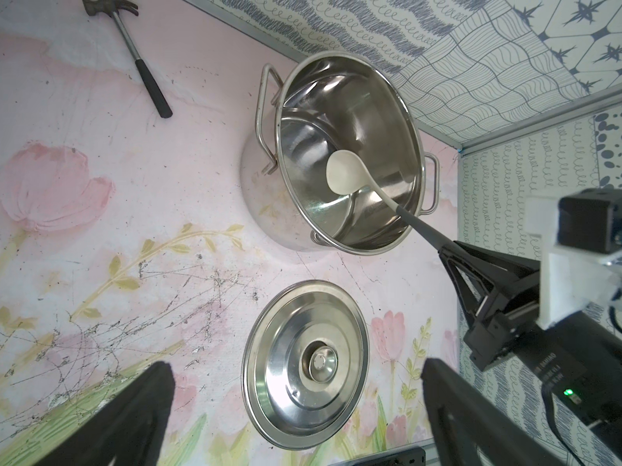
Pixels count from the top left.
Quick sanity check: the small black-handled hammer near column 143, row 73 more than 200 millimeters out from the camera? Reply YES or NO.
YES

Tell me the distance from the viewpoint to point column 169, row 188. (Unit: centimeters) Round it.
38

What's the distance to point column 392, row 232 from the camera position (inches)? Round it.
16

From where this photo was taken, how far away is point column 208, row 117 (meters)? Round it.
0.42

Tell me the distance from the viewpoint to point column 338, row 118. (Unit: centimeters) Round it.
49

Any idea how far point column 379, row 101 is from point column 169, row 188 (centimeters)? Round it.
36

